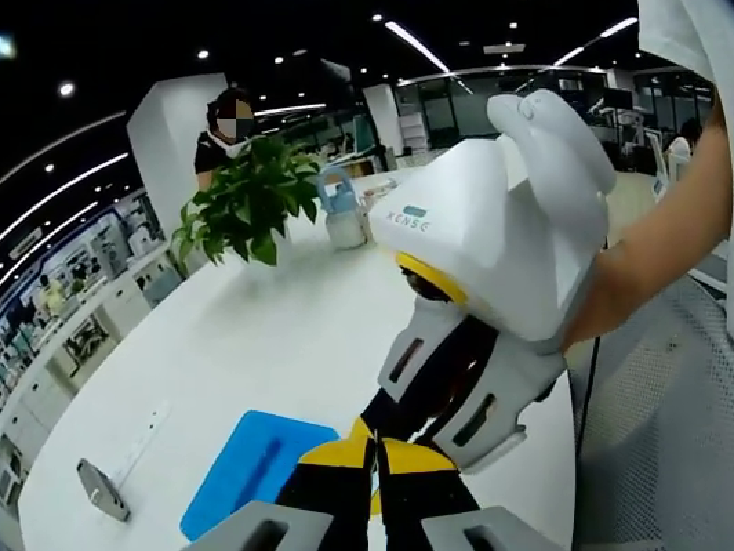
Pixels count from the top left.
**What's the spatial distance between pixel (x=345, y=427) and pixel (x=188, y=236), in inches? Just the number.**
20.8

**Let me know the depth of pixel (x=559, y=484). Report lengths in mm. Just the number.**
162

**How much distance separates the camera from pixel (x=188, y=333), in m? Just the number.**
0.602

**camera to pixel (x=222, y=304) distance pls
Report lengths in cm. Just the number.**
67.6

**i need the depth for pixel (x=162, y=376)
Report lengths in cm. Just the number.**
47.4

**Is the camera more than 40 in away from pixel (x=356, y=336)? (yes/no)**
No

